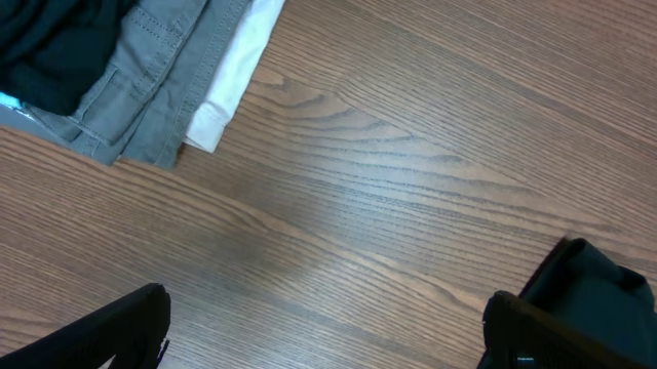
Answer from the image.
The lateral move that lines the hand up with the shirt at 607,276 is 11.1 inches right.
Along where the gripper points, the separation between its tips and the shirt at 607,276 is 7.4 inches.
